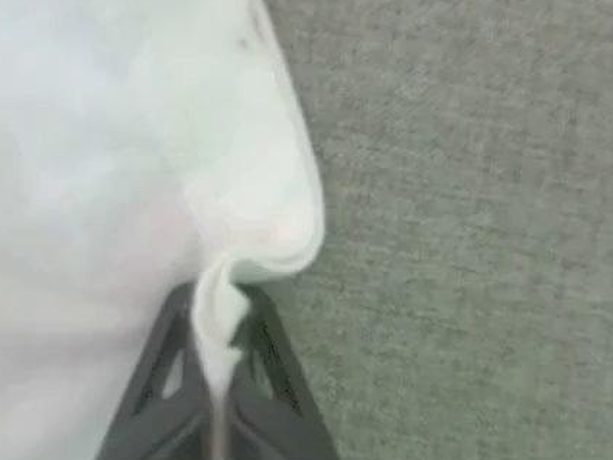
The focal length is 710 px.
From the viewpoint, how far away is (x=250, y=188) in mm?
93

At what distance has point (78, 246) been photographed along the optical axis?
8.9 centimetres

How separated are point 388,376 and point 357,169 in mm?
29

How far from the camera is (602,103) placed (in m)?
0.11

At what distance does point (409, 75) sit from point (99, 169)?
44mm

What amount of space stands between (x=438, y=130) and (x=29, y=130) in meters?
0.06

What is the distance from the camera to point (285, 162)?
94 millimetres

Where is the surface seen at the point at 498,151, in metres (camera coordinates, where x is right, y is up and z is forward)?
(0.027, 0.011, 0.105)

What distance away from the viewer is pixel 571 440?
0.360 feet

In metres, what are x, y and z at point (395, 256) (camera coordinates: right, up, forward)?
(0.012, -0.004, 0.101)

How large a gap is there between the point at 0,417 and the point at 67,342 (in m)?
0.01

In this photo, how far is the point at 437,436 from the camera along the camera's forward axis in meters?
0.10

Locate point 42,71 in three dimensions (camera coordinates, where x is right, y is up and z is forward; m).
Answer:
(-0.033, 0.020, 0.087)

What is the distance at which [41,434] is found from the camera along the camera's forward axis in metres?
0.09

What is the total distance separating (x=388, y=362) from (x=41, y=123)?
57 mm

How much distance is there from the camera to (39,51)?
0.09 metres

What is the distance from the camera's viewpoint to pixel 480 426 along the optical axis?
0.11 m

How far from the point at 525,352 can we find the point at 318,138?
0.04 meters
